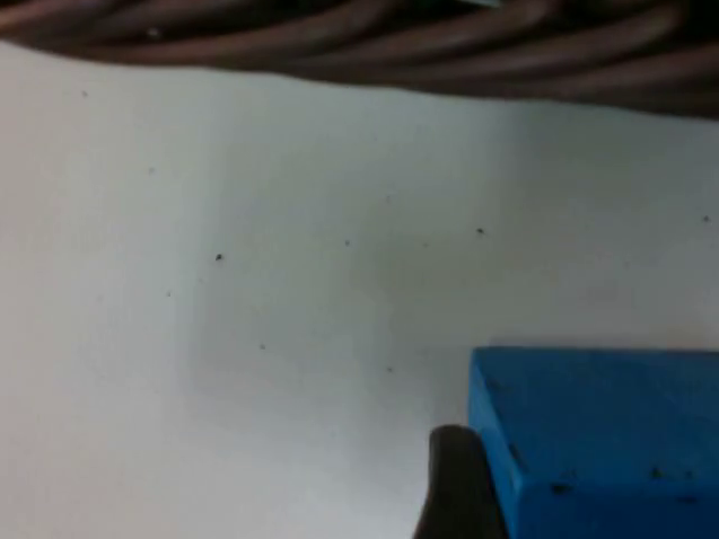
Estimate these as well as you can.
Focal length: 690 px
Which has more distance from the camera: pixel (593,220) or pixel (464,486)?
Pixel (593,220).
